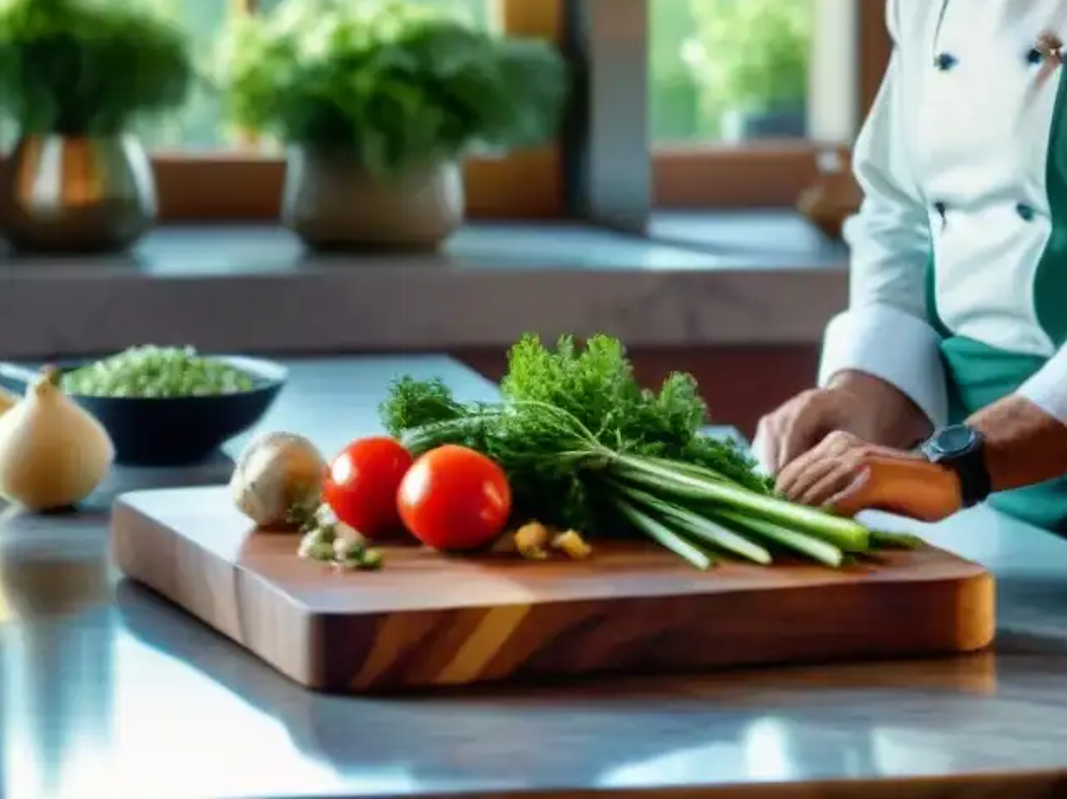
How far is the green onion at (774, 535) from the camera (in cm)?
264.7
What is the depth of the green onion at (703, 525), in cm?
268.1
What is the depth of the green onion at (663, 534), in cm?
267.8
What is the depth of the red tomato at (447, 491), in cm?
267.2
